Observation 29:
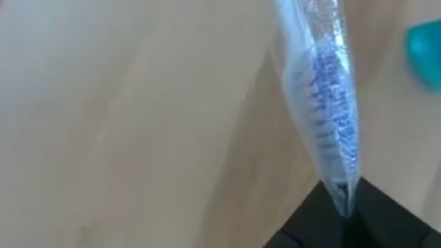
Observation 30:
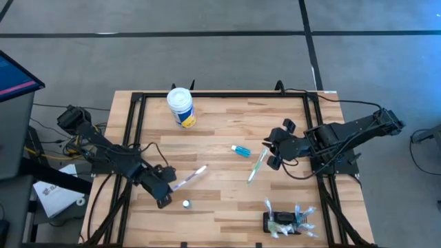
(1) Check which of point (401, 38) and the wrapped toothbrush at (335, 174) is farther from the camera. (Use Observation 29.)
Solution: point (401, 38)
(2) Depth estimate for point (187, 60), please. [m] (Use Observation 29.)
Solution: 0.163
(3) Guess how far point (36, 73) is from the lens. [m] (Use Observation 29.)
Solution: 0.158
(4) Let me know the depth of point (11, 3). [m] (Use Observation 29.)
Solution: 0.156
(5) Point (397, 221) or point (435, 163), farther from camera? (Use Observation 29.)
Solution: point (435, 163)
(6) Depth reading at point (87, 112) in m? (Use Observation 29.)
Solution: 0.160
